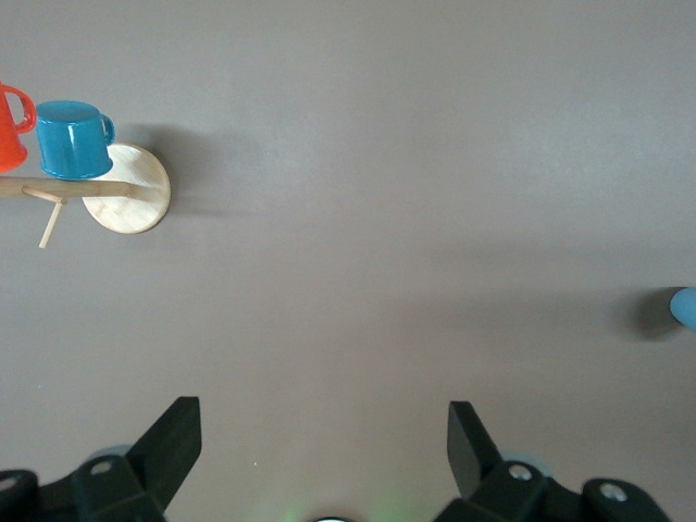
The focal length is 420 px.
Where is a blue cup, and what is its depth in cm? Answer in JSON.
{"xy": [73, 133], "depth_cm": 46.0}
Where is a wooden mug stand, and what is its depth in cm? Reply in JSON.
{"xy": [128, 198], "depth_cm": 61.3}
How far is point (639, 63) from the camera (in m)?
0.577
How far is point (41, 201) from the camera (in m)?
0.632
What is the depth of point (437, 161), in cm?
60.7
